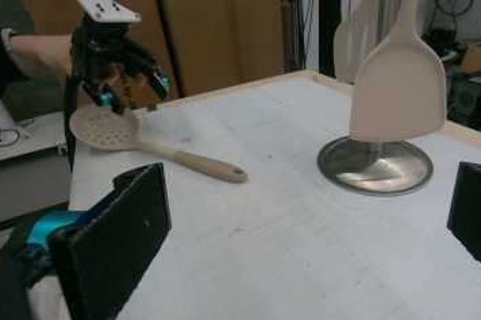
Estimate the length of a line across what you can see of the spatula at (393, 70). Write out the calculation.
Physical span ≈ 8.1 cm
Edges: (358, 70), (443, 70)
Span in the image = 443 - 358 = 85 px
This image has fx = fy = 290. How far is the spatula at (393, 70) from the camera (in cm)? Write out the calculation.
Depth = focal length × physical span / span in the image = 290 × 8.1 / 85 = 27.6 cm
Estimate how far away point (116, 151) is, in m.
0.48
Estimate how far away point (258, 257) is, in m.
0.28
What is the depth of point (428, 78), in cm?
28.5
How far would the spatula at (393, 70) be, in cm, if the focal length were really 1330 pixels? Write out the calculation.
Depth = focal length × physical span / span in the image = 1330 × 8.1 / 85 = 126.7 cm
